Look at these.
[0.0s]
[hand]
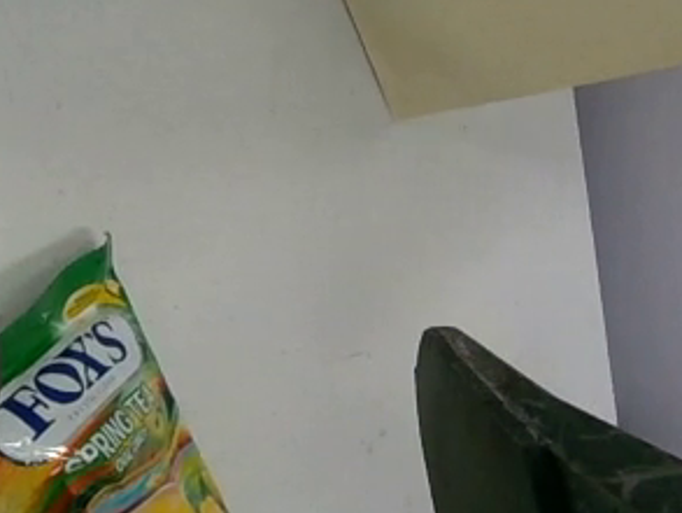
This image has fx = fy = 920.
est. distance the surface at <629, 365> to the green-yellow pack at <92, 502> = 65 centimetres
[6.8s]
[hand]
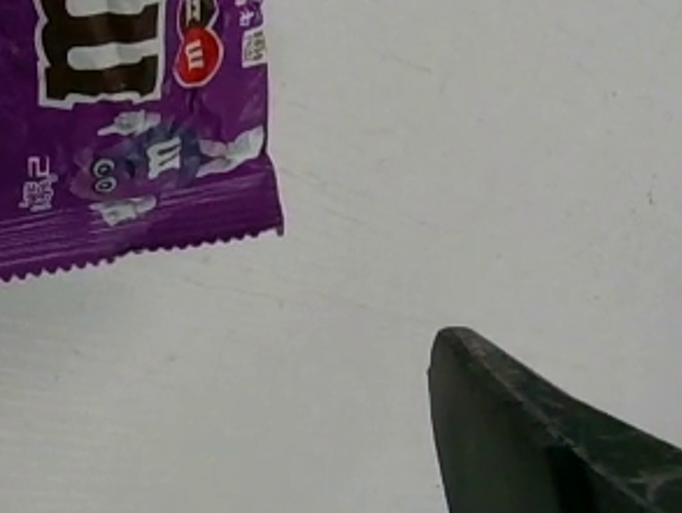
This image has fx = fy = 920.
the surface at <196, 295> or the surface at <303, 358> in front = the surface at <196, 295>
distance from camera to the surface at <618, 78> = 26 centimetres
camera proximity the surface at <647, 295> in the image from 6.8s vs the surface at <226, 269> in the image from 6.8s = the surface at <226, 269> in the image from 6.8s
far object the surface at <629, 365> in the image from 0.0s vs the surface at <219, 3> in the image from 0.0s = the surface at <629, 365> in the image from 0.0s
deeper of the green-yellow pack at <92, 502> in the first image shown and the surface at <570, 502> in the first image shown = the green-yellow pack at <92, 502> in the first image shown
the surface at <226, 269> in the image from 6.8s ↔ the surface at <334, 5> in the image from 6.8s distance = 7 centimetres
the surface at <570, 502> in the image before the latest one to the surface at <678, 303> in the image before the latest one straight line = 81 centimetres
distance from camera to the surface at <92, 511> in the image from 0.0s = 33 centimetres
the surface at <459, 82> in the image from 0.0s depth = 56 centimetres
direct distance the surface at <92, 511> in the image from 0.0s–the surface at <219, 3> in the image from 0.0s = 28 centimetres
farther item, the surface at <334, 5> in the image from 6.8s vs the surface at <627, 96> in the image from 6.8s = the surface at <627, 96> in the image from 6.8s
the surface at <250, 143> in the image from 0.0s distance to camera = 49 centimetres
